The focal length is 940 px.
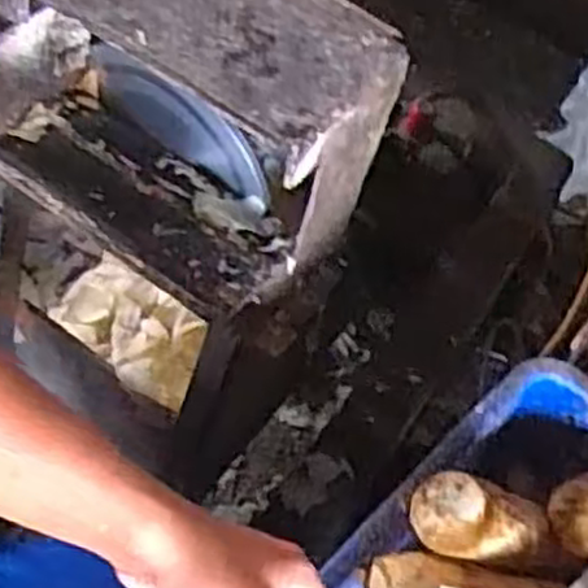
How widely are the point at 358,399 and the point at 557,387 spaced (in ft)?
1.716

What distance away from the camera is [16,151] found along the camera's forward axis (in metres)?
0.758

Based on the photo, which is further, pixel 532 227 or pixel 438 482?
pixel 532 227

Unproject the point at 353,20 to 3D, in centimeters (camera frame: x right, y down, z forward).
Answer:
(4.6, -21.1, 71.7)

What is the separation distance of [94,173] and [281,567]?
0.404m

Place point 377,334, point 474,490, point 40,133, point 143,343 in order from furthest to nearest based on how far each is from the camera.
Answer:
point 377,334
point 143,343
point 40,133
point 474,490

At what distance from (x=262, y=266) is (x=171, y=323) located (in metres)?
0.322

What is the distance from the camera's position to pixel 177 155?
2.770 feet

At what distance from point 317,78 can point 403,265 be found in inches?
28.53

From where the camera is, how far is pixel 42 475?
47.9 centimetres

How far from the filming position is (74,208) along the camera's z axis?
0.738 m

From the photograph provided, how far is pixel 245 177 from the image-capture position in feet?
2.701

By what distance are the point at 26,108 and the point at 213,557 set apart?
1.471ft

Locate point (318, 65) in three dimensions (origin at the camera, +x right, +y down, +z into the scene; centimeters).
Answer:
(1.8, -16.7, 68.2)

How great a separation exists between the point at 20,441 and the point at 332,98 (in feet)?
1.092

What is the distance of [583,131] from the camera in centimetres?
168.8

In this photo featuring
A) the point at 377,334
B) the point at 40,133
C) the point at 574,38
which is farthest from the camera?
the point at 574,38

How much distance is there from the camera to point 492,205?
1.394 metres

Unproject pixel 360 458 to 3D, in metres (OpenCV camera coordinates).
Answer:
(0.087, 0.218, 1.249)

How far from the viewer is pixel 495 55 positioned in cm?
211.4

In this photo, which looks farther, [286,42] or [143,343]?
[143,343]

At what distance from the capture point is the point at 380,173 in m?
1.386

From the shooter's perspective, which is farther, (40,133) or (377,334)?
(377,334)
